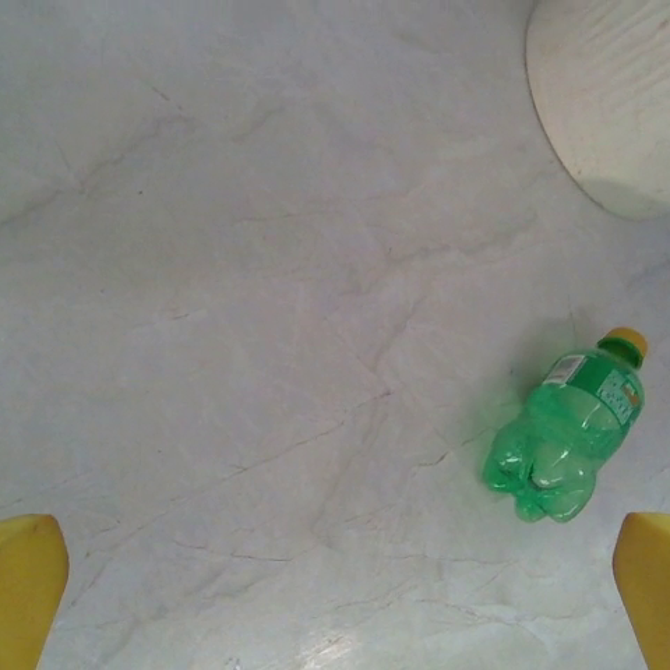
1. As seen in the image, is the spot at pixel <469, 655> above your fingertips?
No
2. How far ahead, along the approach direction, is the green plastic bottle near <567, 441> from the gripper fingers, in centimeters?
Approx. 18.5cm
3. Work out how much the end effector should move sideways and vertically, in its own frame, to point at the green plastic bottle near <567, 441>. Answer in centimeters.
13.2cm to the right / 11.8cm down
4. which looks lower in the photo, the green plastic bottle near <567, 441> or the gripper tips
The gripper tips
